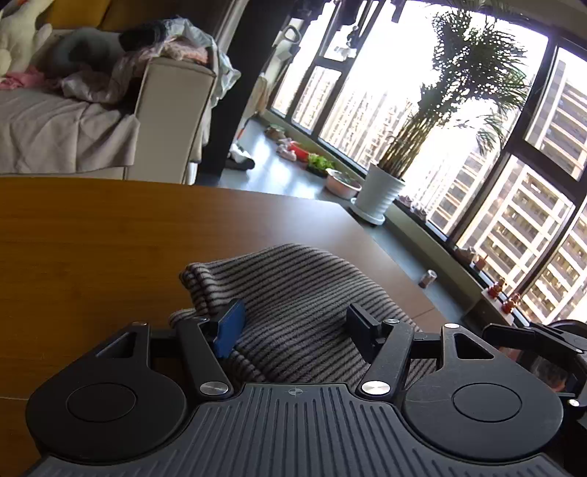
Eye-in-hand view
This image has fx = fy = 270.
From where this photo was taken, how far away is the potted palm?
195 cm
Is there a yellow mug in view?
no
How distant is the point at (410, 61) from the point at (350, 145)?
111 cm
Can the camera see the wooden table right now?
yes
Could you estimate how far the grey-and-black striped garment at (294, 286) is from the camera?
16 cm
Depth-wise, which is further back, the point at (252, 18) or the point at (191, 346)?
the point at (252, 18)
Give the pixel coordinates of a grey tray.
not found
